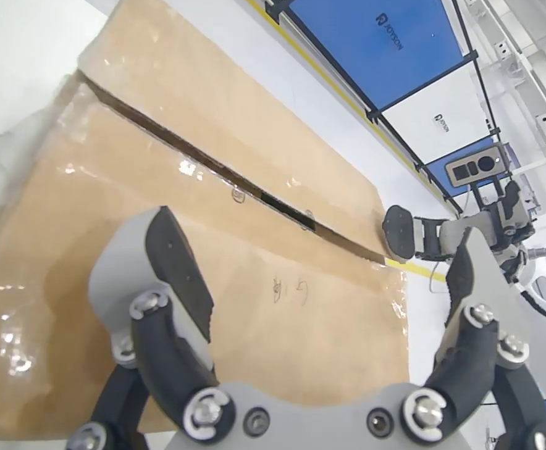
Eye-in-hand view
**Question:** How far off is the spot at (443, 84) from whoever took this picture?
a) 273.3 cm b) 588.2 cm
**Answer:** a

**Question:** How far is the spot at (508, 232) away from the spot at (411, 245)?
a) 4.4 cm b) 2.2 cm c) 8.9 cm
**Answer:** c

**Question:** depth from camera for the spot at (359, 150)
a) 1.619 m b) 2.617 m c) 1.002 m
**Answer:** b

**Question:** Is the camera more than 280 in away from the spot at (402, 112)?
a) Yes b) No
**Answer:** b

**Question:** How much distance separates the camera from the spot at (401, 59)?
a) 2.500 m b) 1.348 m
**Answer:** a

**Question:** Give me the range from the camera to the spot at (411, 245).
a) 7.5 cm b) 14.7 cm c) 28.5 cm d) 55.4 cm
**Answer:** c

